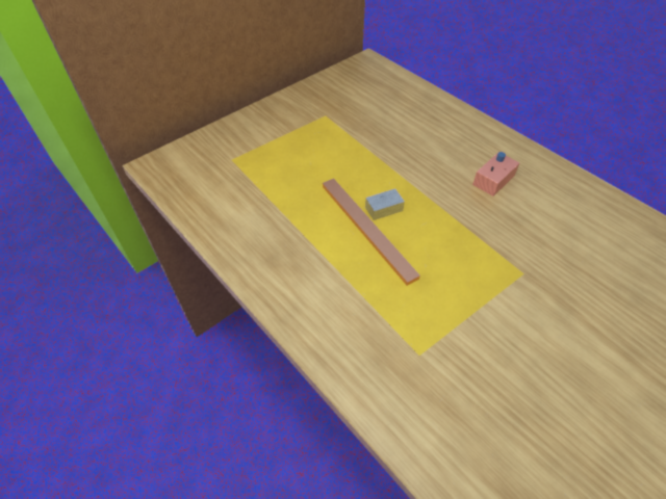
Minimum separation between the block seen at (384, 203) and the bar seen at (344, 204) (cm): 1.0 cm
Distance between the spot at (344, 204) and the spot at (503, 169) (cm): 33.5 cm
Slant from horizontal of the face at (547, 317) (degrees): 0 degrees
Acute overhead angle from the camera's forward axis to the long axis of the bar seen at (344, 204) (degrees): 31 degrees
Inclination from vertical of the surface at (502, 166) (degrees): 89 degrees
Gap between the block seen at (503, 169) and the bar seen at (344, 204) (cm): 24.6 cm
